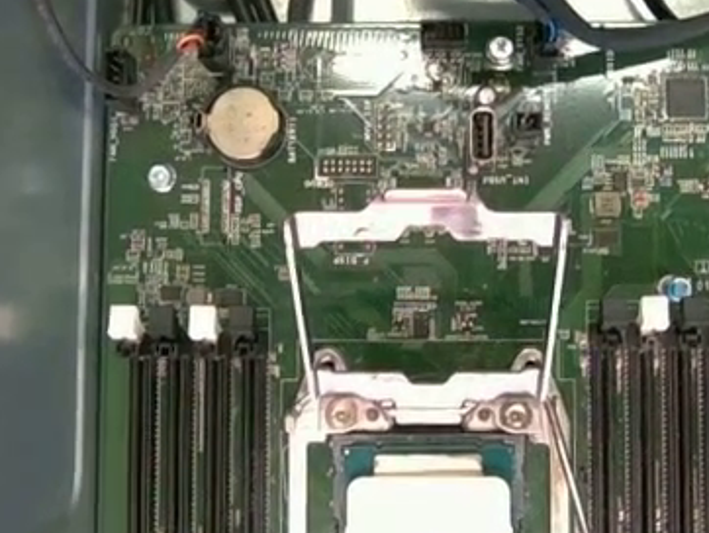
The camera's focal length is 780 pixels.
**Depth estimate for the cpu cover at column 424, row 226, please. Report lengths in cm.**
21.2

**Give me the depth of the point at column 543, row 298. Report lengths in cm.**
20.9

**What's the camera's distance to the point at column 232, row 357, in cm?**
21.3

**Find the depth of the point at column 474, row 330. Report lengths in cm.**
21.1

**Please report the distance between the lens and the point at column 578, row 236. Report lengths in cm.**
20.9

**what depth is the point at column 141, row 341 at
Report lengths in cm.**
20.9

**How far from the camera would you say the point at column 106, row 104 is, in cm?**
22.4

**Checking: how far is the point at column 598, row 69 from my camera right now, in cm?**
21.1

